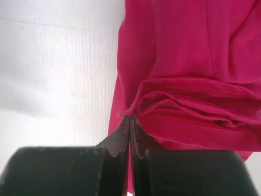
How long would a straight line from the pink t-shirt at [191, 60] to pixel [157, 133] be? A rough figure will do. About 82 millimeters
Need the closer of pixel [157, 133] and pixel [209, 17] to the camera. Pixel [209, 17]
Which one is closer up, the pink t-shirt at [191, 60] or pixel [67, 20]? The pink t-shirt at [191, 60]
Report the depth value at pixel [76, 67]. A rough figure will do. About 200 millimeters
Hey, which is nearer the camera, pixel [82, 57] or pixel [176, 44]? Pixel [176, 44]
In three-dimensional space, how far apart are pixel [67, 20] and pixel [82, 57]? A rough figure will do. About 43 millimeters
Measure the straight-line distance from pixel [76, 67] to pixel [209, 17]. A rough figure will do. About 153 millimeters
